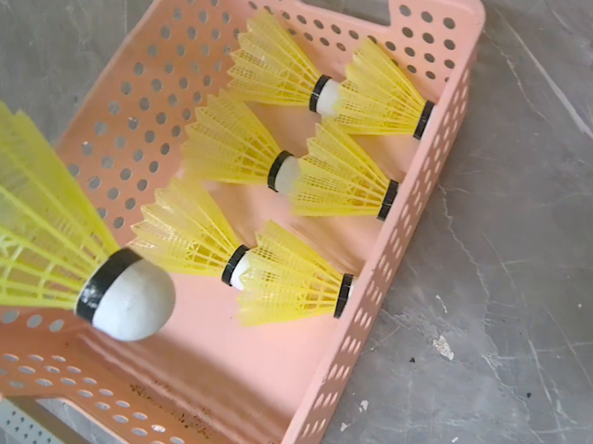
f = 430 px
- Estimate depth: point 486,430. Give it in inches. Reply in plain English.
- Somewhere near 9.1 inches.
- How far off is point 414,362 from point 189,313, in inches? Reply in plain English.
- Approximately 6.4 inches.
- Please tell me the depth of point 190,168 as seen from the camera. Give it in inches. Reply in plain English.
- Looks like 12.3 inches.
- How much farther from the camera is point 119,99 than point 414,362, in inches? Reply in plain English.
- Close to 2.1 inches.
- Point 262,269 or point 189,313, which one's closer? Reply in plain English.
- Point 262,269 is in front.
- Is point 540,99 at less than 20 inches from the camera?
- yes
